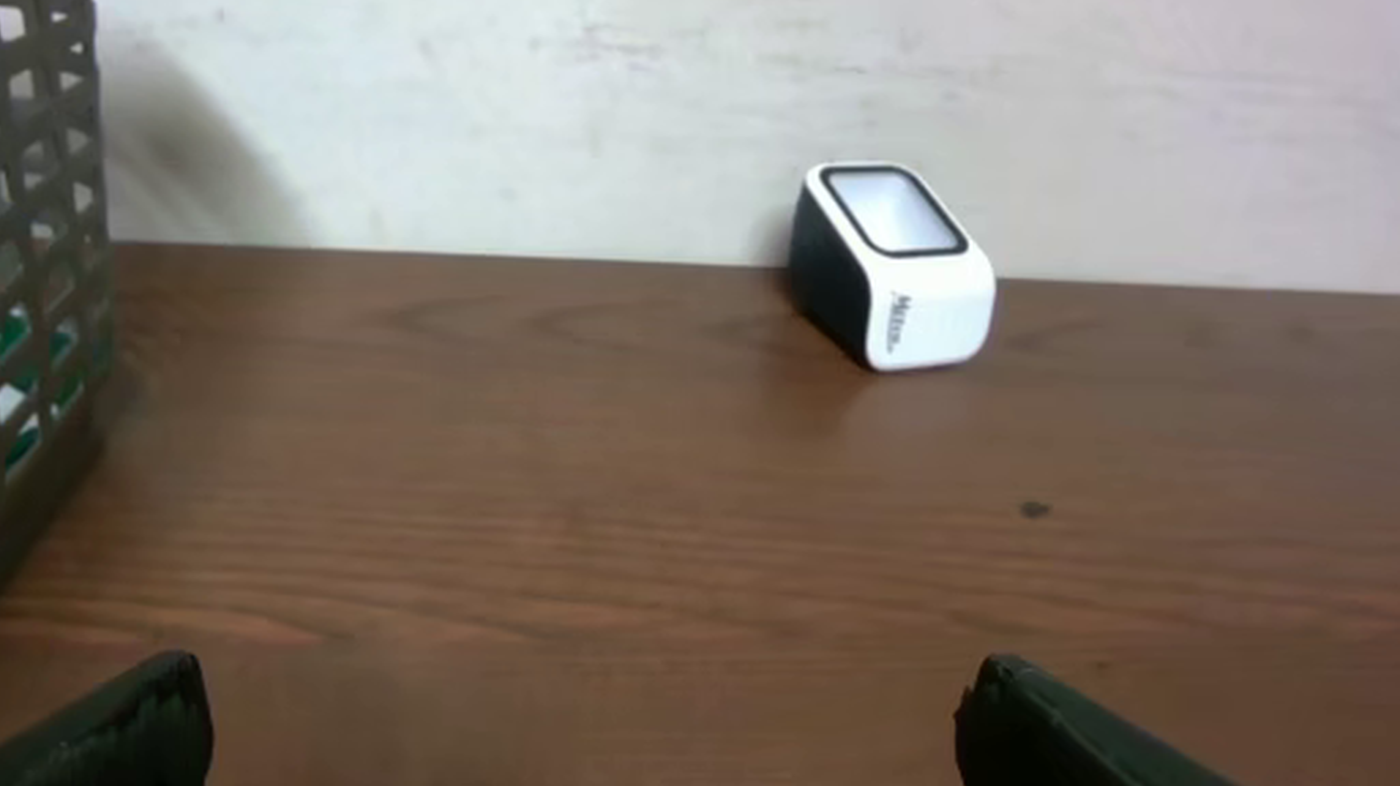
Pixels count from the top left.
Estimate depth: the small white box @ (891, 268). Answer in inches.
Approx. 18.9 in
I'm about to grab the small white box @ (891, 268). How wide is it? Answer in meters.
Approx. 0.119 m
